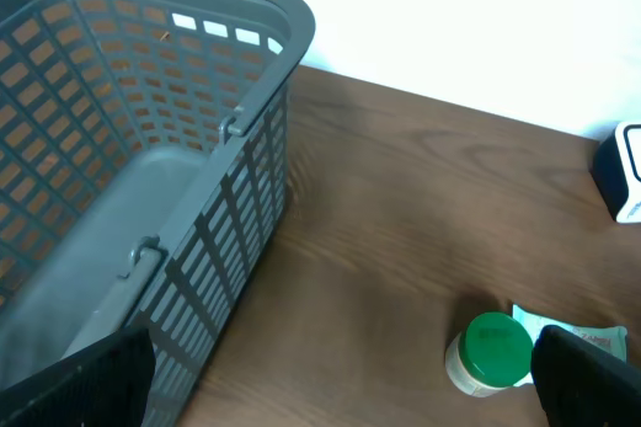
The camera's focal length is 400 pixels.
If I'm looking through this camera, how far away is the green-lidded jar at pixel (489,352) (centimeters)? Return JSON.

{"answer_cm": 37.4}

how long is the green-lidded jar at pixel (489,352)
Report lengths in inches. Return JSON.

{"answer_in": 3.6}

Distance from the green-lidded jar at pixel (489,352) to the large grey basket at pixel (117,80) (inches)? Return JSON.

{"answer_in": 19.6}

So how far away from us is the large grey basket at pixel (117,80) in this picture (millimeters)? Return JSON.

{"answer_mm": 462}

